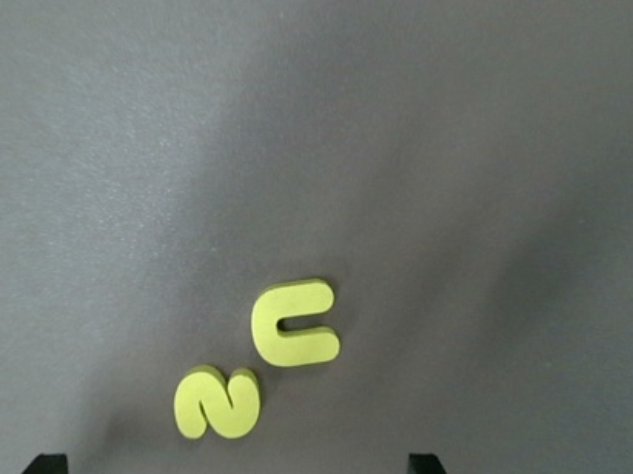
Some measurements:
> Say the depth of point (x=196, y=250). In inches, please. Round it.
7
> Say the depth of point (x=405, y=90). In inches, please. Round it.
7
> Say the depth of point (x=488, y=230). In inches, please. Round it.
7
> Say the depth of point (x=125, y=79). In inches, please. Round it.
6
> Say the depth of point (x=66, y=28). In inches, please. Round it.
6
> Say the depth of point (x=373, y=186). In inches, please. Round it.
7
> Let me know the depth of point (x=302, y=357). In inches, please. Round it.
7
